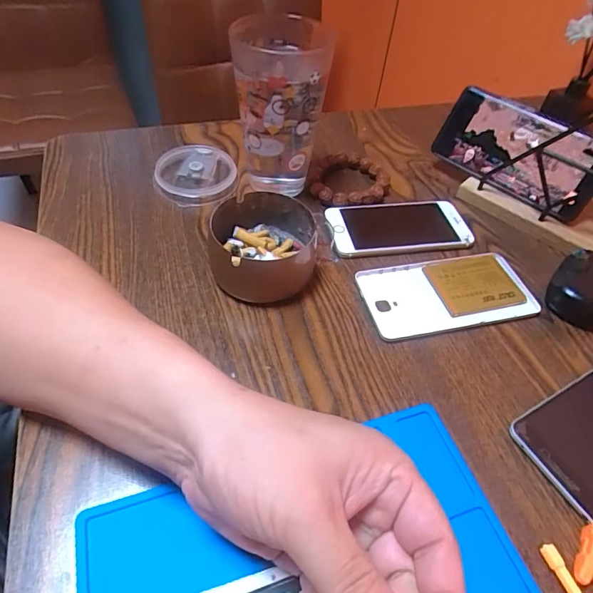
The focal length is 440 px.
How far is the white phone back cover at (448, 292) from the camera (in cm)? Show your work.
Opposite edges: (367, 311), (525, 285)
Real span ≈ 13.6 cm
Apparent span = √((525 − 367)² + (311 − 285)²) = 160 px
Depth = focal length × real span / apparent span = 440 × 13.6 / 160 = 37.4 cm
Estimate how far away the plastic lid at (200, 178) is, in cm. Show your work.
Opposite edges: (153, 174), (237, 174)
Real span ≈ 8.6 cm
Apparent span = 237 − 153 = 84 px
Depth = focal length × real span / apparent span = 440 × 8.6 / 84 = 45.0 cm
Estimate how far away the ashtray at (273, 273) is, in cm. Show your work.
Opposite edges: (262, 192), (262, 304)
Real span ≈ 9.4 cm
Apparent span = 304 − 192 = 112 px
Depth = focal length × real span / apparent span = 440 × 9.4 / 112 = 36.9 cm
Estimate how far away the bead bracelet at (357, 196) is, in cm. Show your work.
Opposite edges: (309, 181), (389, 178)
Real span ≈ 8.4 cm
Apparent span = √((389 − 309)² + (181 − 178)²) = 80 px
Depth = focal length × real span / apparent span = 440 × 8.4 / 80 = 46.2 cm
